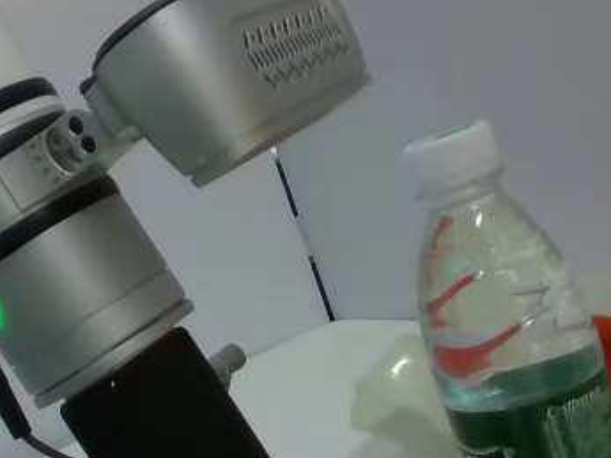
(1) How big is the cap at (447, 161) along its longest side?
(A) 9 mm
(B) 16 mm
(C) 28 mm
Solution: (C) 28 mm
(2) How much is the width of the cap at (447, 161)?
Solution: 18 mm
(3) How far does the camera sit from the cap at (447, 161)?
(A) 43 mm
(B) 369 mm
(C) 88 mm
(D) 180 mm
Solution: (B) 369 mm
(4) Camera distance of the bottle at (509, 335)?
(A) 2754 mm
(B) 724 mm
(C) 371 mm
(D) 1412 mm
Solution: (C) 371 mm
